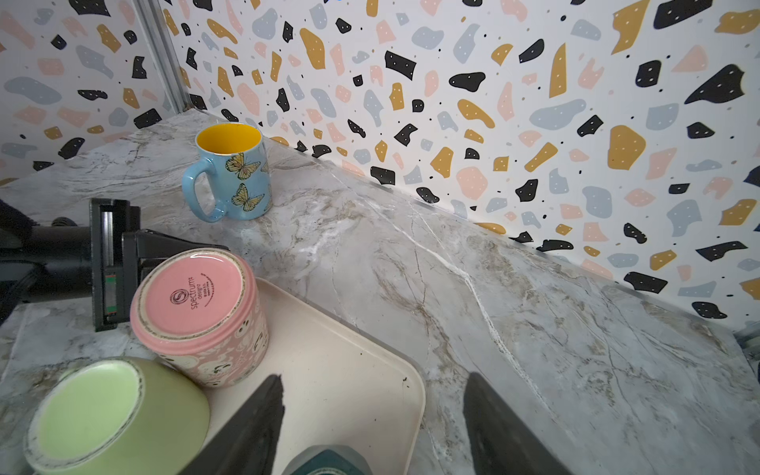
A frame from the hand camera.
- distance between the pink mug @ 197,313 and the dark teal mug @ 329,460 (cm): 13.8
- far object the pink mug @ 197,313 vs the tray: tray
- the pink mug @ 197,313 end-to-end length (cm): 13.1
